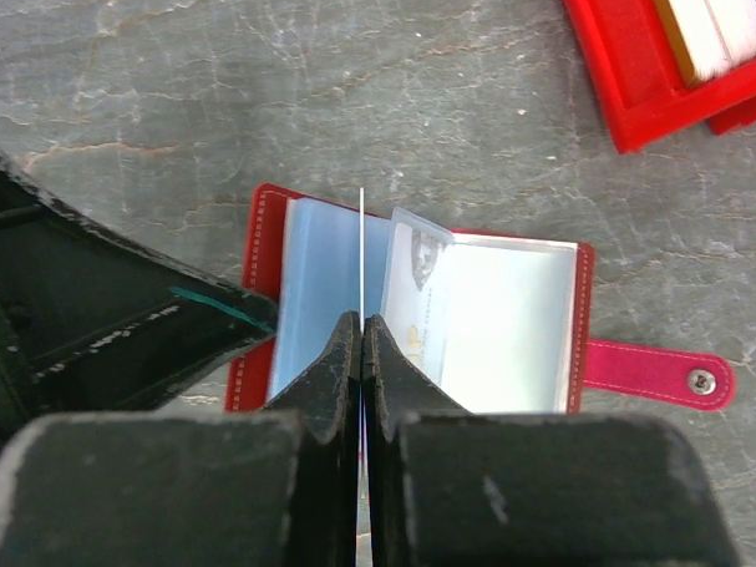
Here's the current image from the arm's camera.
Range to the card holder at column 696, row 380 in centimetres?
approximately 20.3cm

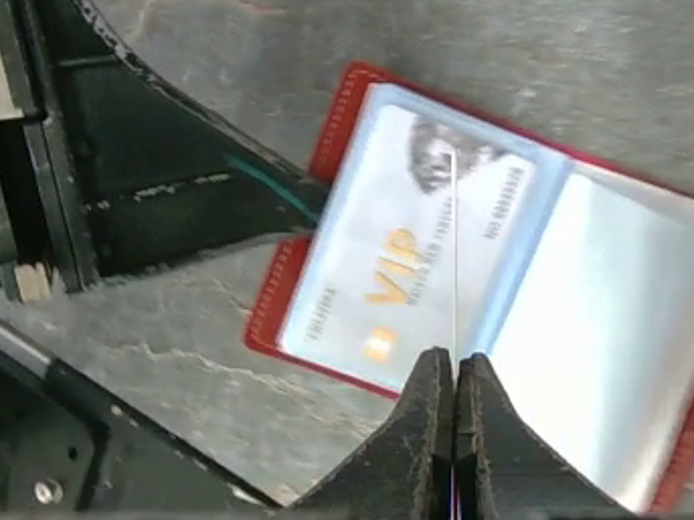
Range to the VIP credit card in centimetres?
approximately 26.5cm

